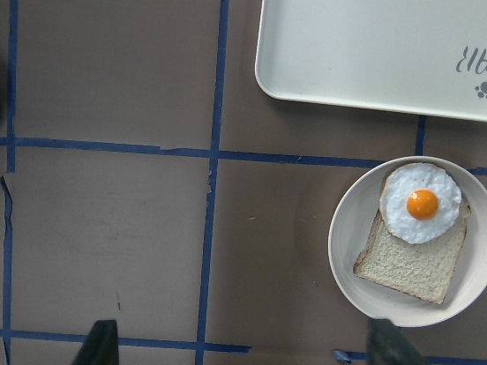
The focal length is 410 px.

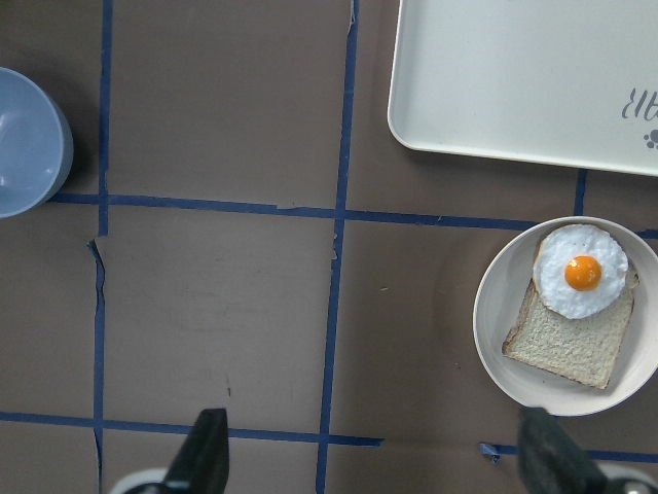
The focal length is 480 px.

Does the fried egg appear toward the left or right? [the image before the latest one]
Right

